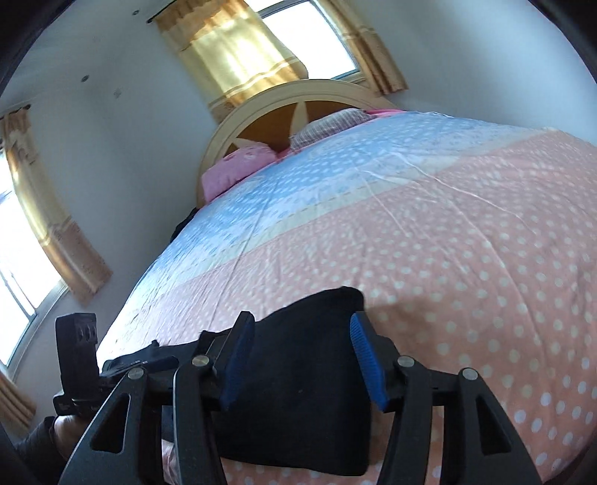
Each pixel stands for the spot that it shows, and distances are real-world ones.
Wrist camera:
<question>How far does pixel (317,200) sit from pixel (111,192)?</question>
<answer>2.14 meters</answer>
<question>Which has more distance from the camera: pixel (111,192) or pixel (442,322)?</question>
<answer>pixel (111,192)</answer>
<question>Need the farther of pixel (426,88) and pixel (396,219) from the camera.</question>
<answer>pixel (426,88)</answer>
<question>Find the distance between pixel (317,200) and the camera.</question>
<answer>0.51 meters</answer>
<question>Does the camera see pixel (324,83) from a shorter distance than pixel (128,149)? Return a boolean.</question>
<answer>true</answer>
